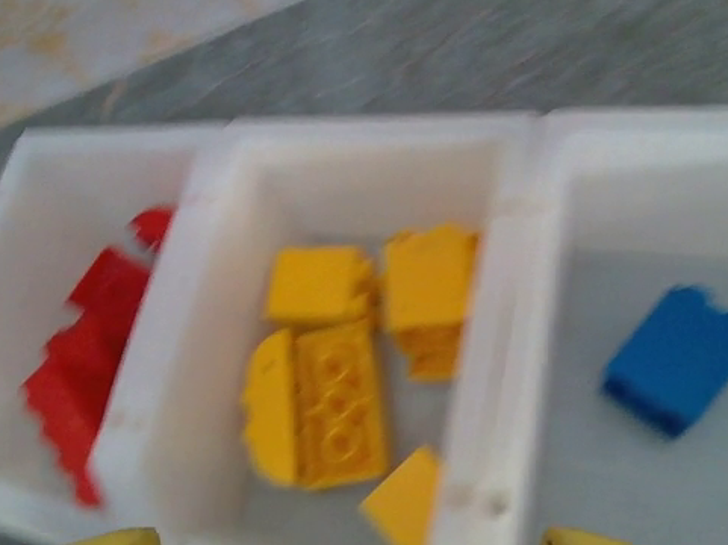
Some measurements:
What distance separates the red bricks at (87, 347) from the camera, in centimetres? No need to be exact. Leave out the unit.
28
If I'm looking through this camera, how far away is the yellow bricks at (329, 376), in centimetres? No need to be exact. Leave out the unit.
24
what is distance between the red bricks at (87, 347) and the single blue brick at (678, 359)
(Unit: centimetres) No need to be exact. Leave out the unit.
25
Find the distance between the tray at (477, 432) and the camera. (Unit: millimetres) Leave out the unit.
162
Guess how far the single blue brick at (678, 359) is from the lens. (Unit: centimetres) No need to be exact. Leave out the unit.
19
